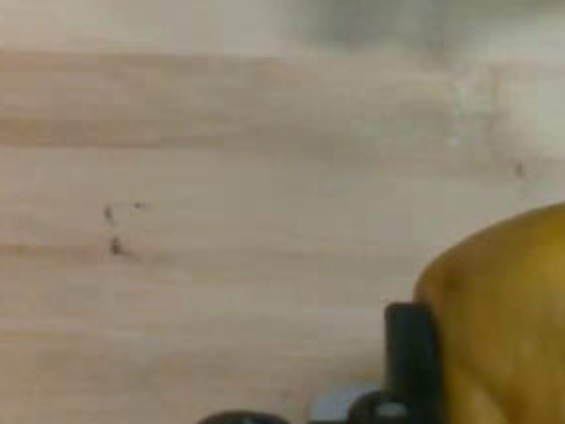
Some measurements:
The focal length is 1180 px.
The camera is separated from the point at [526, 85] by 280 millimetres.
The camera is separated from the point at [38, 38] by 301 millimetres.
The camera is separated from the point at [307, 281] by 274 millimetres.
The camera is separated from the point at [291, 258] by 277 millimetres.
